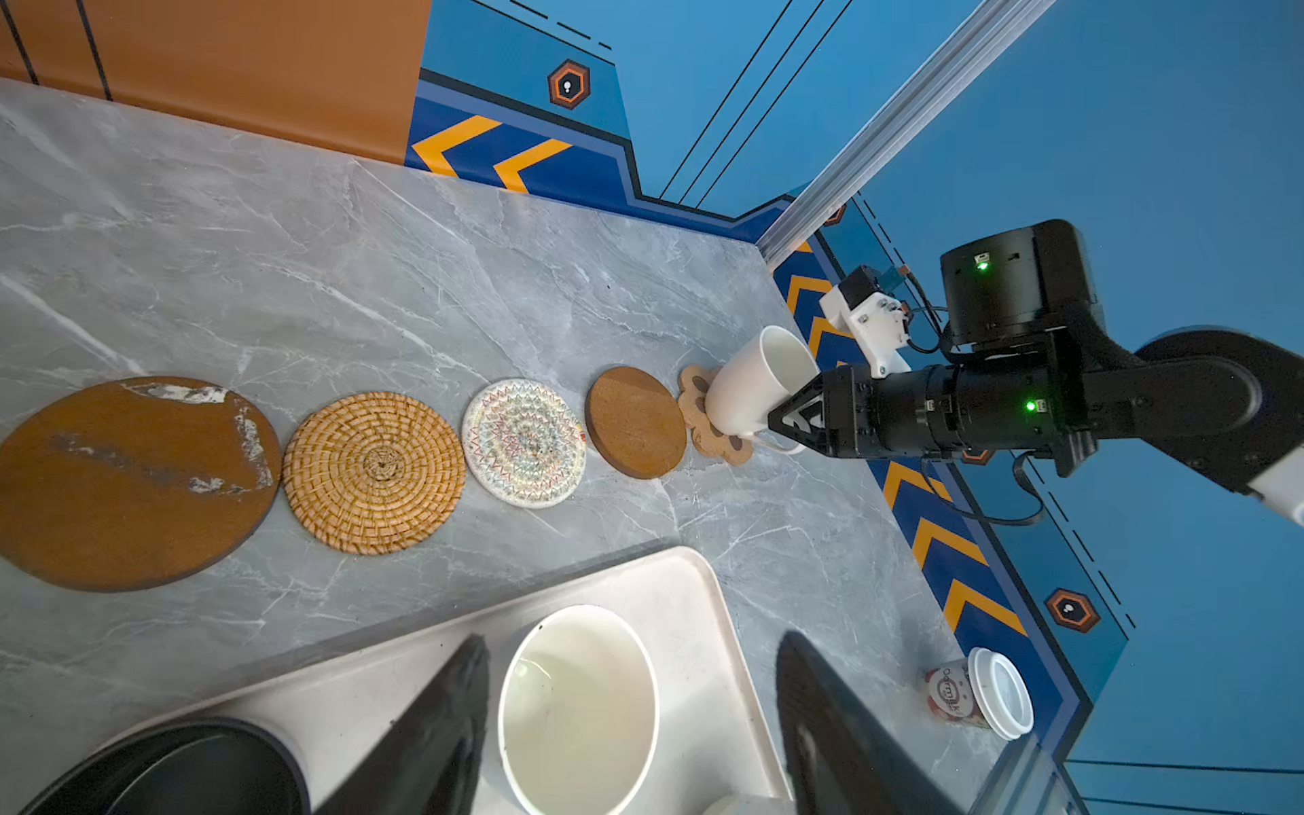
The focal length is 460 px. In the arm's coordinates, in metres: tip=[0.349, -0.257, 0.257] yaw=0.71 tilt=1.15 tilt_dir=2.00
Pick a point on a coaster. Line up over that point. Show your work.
Coaster: at (523, 434)
Spot straight below the gripper: (407, 715)
Error right in the image ≈ 0.039 m
Error up in the image ≈ 0.180 m
Image right, in the arm's axes = (cos(yaw), sin(yaw)) = (cos(0.71), sin(0.71)) = (0.758, 0.652)
Image up, in the arm's axes = (-sin(yaw), cos(yaw)) = (-0.652, 0.758)
Move = error right * image right + error up * image up = 0.039 * (0.758, 0.652) + 0.180 * (-0.652, 0.758) = (-0.088, 0.162) m
Goal = tip + move = (0.349, -0.257) + (-0.088, 0.162) = (0.261, -0.095) m
Distance to move = sqrt((-0.088)^2 + 0.162^2) = 0.184 m
Lined up already (within 0.02 m)? 0.184 >= 0.02, so no
